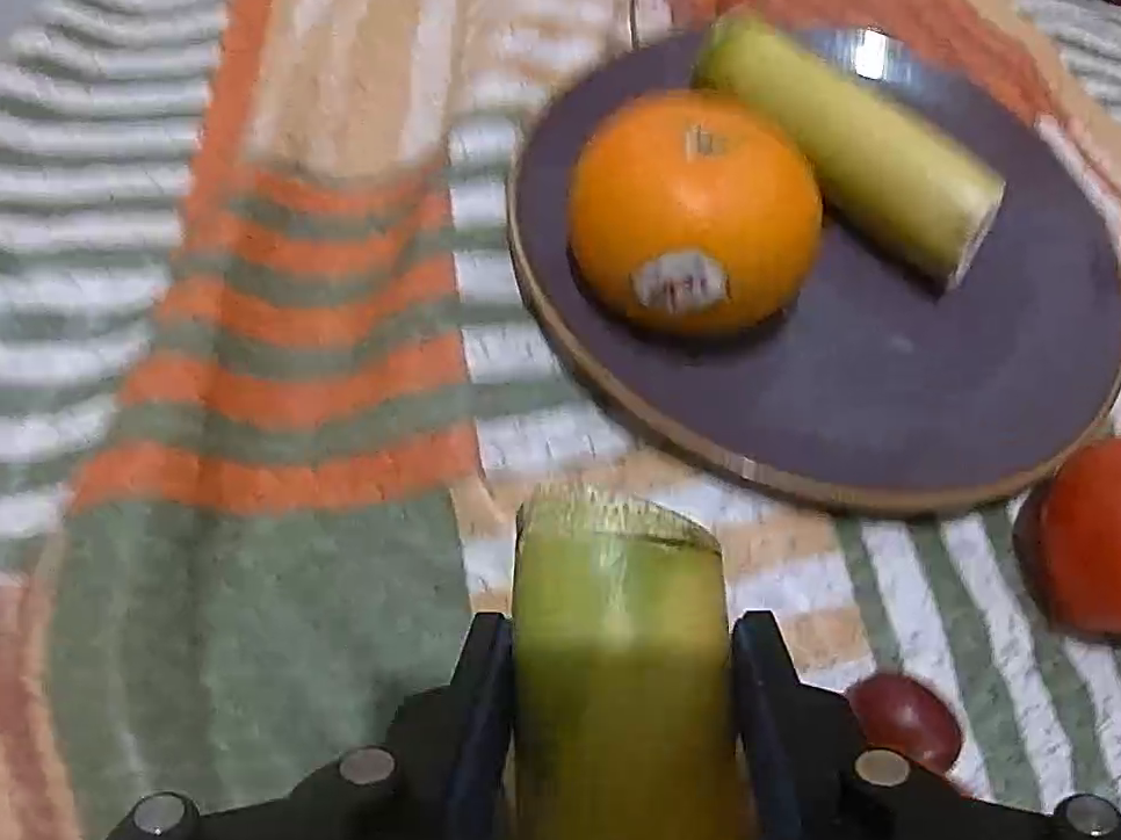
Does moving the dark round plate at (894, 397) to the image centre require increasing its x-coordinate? no
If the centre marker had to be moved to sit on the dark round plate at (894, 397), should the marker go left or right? right
